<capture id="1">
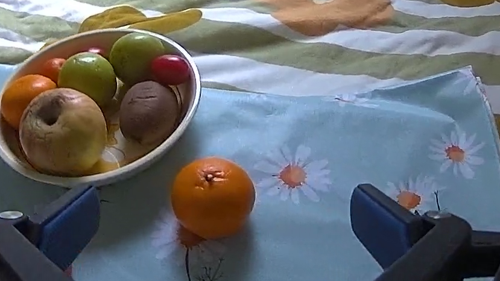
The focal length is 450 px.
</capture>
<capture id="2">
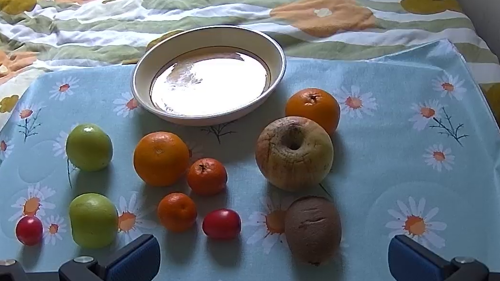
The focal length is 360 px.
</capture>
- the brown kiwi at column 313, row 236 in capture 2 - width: 1.9 inches
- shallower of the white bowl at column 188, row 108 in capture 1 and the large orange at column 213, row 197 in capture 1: the large orange
